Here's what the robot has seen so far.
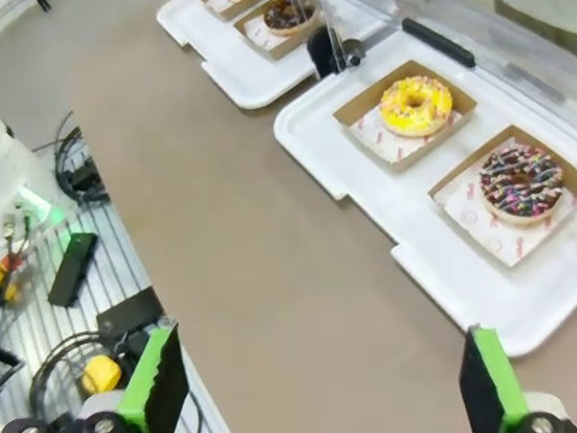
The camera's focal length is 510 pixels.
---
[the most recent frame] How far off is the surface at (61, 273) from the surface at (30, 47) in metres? 2.953
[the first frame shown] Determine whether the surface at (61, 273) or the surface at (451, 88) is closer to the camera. surface at (451, 88)
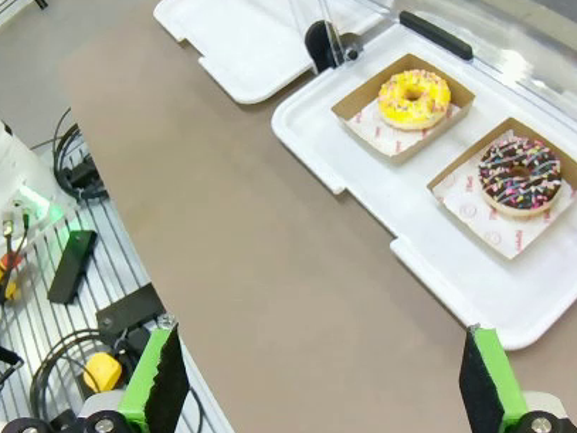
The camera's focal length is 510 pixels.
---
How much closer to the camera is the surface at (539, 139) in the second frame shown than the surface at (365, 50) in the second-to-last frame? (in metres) 0.175
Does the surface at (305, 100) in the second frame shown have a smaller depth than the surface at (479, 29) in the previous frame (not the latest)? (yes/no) no
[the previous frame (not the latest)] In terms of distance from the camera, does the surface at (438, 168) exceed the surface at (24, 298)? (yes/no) no
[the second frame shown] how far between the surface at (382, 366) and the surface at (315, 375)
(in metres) 0.070
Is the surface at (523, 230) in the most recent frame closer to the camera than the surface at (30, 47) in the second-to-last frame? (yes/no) yes
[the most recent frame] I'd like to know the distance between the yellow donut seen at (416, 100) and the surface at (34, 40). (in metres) 3.370
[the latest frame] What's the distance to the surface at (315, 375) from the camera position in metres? 0.519
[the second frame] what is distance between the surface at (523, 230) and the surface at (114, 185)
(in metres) 0.595
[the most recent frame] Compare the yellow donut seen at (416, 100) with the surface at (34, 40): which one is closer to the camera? yellow donut seen at (416, 100)
